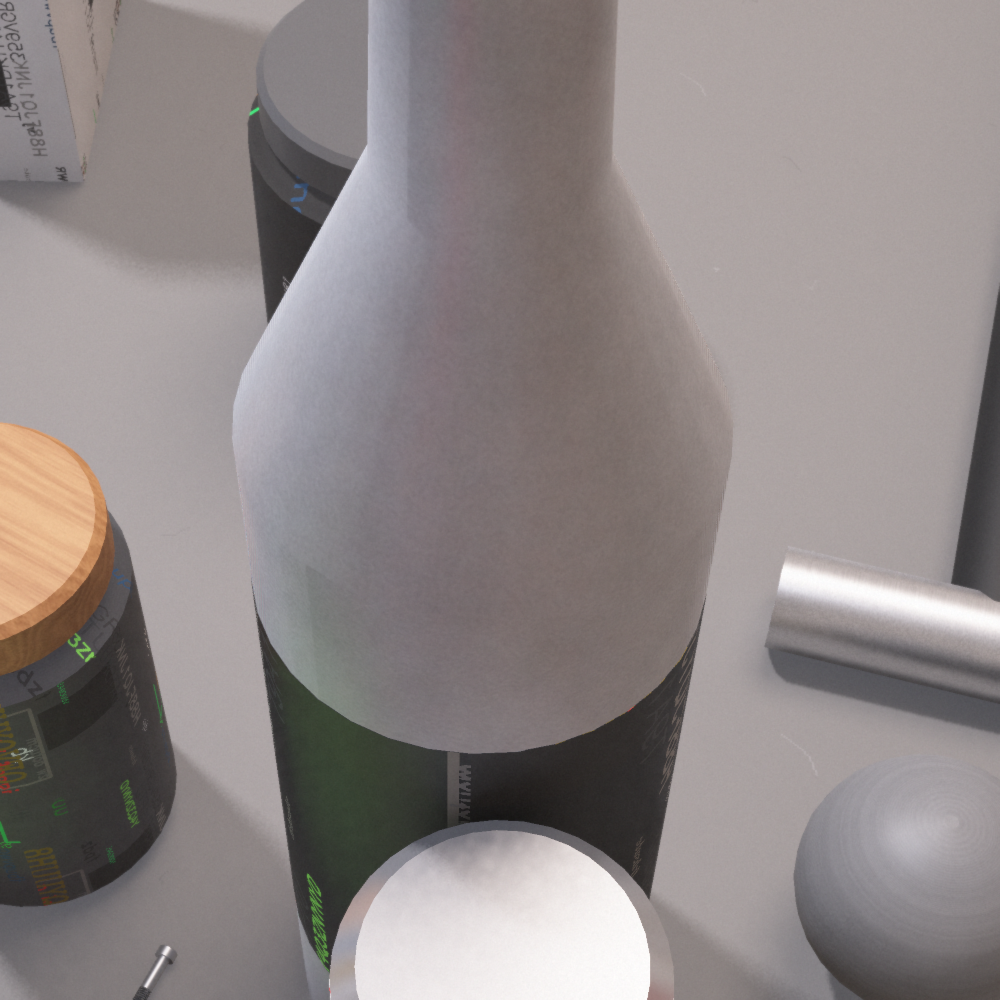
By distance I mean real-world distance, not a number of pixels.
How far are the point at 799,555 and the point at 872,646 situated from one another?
2.9 centimetres

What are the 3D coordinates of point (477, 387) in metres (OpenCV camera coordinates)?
(-0.003, -0.015, 0.244)

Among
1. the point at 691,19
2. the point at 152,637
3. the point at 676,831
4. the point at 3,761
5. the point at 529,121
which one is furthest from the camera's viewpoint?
the point at 691,19

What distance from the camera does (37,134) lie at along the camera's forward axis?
57.1cm

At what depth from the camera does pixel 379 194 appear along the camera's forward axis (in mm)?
239

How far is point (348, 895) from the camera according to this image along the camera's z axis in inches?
13.51

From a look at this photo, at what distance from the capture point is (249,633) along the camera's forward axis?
482mm

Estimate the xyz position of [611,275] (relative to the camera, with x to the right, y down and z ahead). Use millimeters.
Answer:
(15, -29, 245)

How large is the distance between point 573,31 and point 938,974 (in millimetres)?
243

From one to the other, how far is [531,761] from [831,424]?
26.3 centimetres

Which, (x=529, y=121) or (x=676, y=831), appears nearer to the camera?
(x=529, y=121)

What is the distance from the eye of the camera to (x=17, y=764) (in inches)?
14.96

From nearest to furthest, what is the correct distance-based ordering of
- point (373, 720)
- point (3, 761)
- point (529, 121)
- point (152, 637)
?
point (529, 121) < point (373, 720) < point (3, 761) < point (152, 637)

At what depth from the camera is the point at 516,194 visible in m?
0.229

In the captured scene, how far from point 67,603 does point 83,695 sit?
26mm

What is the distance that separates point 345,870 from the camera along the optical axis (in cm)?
33.6

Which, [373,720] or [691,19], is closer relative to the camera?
[373,720]

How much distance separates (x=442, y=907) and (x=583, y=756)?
0.032 metres

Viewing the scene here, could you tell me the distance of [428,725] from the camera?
284 mm

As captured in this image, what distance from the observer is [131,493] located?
1.674 feet

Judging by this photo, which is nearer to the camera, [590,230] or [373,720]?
[590,230]

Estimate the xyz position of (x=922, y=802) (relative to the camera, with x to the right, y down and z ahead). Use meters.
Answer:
(0.089, 0.063, 0.392)
